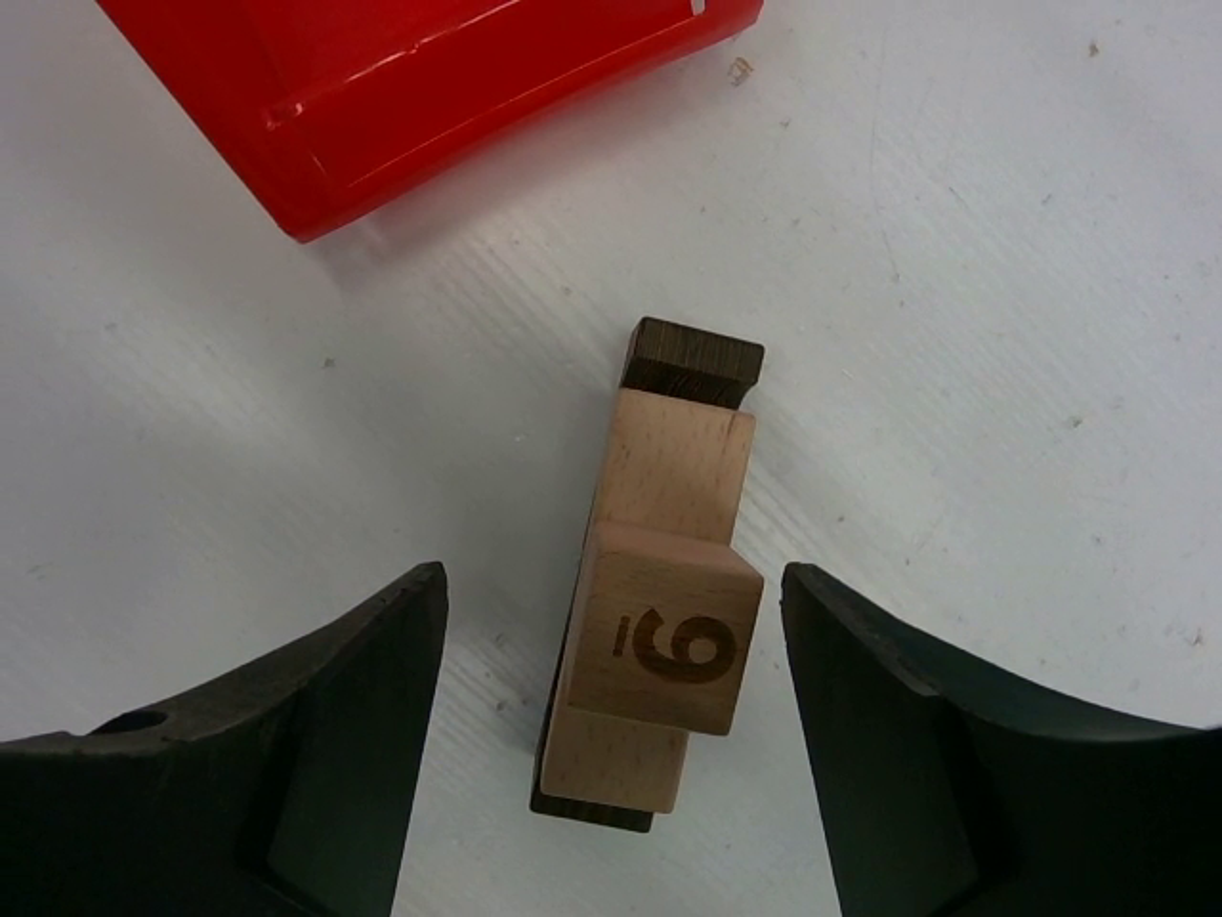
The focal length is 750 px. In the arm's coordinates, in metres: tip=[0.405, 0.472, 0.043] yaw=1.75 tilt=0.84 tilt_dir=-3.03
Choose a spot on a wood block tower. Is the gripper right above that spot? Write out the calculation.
Wood block tower: at (659, 574)
Spot straight below the gripper: (619, 560)
Offset right in the picture ≈ 0.006 m
Offset up in the picture ≈ 0.001 m
Picture right, in the arm's axes = (cos(yaw), sin(yaw)) = (cos(1.75), sin(1.75)) = (-0.178, 0.984)
Picture up, in the arm's axes = (-sin(yaw), cos(yaw)) = (-0.984, -0.178)
Move = offset right × picture right + offset up × picture up = 0.006 × (-0.178, 0.984) + 0.001 × (-0.984, -0.178) = (-0.002, 0.006) m
Target = tip + move = (0.405, 0.472) + (-0.002, 0.006) = (0.403, 0.478) m
Length of the move = √((-0.002)² + 0.006²) = 0.006 m
Lined up (within 0.02 m)? 0.006 < 0.02, so yes
